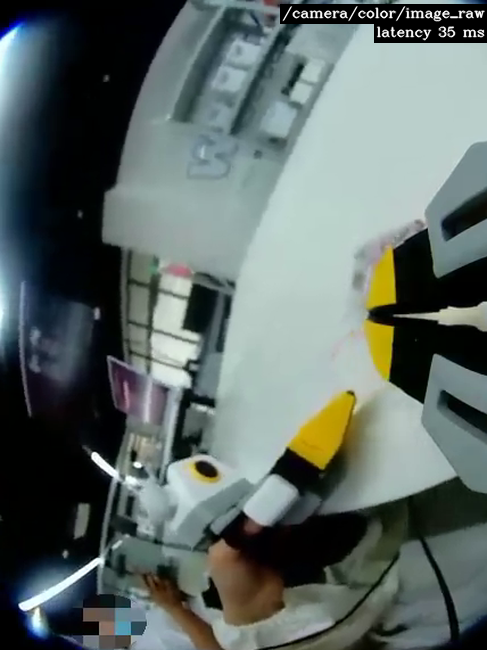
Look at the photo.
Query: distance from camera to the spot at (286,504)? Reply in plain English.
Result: The spot at (286,504) sits about 0.11 m away.
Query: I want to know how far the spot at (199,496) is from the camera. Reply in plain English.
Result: It's about 0.15 m away.
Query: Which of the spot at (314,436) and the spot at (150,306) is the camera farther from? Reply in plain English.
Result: The spot at (150,306), it's more distant.
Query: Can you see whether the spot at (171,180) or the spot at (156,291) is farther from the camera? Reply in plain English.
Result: The spot at (156,291), it's more distant.
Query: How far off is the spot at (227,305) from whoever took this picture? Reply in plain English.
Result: Its depth is about 2.93 m.
